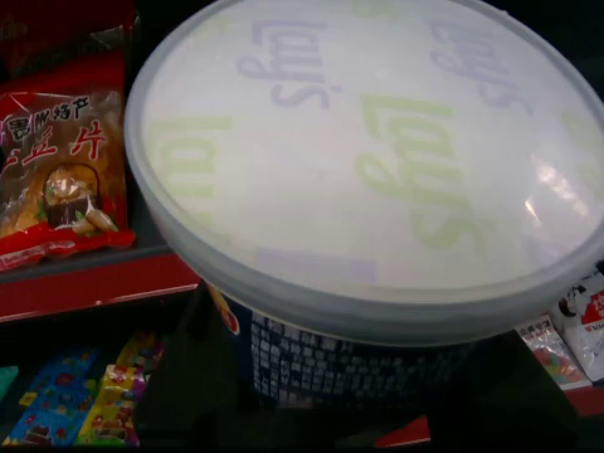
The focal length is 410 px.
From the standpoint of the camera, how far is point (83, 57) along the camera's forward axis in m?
0.52

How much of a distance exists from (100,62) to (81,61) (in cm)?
2.8

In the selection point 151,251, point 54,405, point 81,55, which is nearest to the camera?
point 151,251

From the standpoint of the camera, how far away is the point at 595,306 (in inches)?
26.84

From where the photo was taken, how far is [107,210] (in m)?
0.43

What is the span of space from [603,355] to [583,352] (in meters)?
0.03

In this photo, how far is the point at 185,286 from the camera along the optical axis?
39.6 cm

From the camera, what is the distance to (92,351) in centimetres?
83.7

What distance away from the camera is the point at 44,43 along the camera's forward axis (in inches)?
21.34

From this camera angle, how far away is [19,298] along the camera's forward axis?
1.373ft

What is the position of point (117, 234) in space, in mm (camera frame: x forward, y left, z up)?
(419, 191, -9)

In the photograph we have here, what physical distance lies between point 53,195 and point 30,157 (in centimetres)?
6.4

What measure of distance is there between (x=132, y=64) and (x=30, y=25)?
0.14m

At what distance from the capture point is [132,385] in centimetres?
74.5

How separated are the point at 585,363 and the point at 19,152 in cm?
85.9

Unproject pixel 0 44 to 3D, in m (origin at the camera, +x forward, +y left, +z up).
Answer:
(0.549, 0.409, 0.247)

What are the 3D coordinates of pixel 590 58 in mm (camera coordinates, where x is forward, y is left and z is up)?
(604, -430, 250)

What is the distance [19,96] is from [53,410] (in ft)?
1.90

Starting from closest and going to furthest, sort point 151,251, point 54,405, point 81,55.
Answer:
point 151,251 < point 81,55 < point 54,405

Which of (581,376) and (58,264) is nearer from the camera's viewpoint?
(58,264)

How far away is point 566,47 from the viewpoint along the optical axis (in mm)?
605

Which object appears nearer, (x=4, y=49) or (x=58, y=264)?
(x=58, y=264)

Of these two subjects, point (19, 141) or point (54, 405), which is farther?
point (54, 405)
